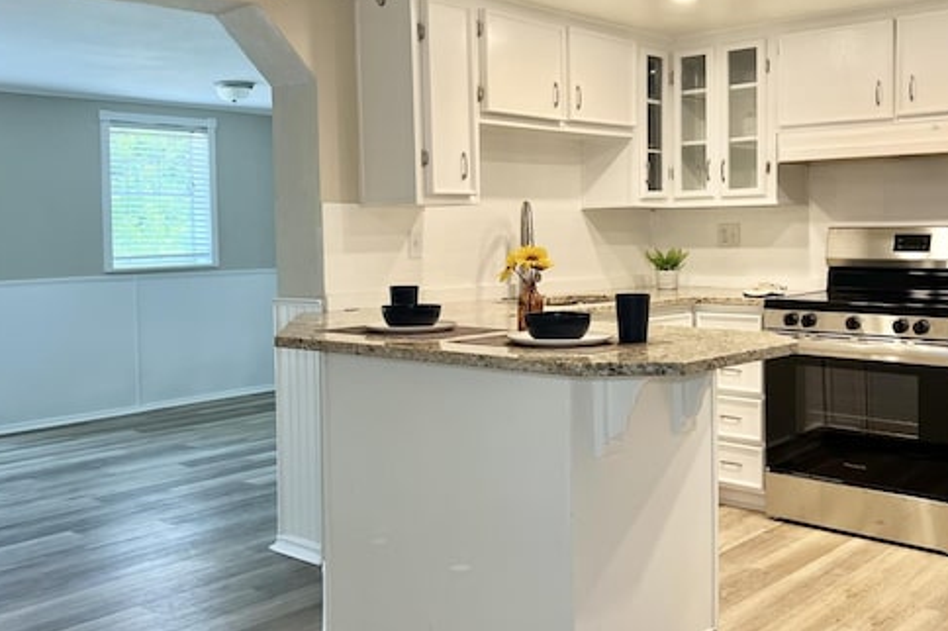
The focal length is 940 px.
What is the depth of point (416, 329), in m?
2.795
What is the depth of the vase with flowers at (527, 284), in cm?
311.5
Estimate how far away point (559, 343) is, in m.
2.342
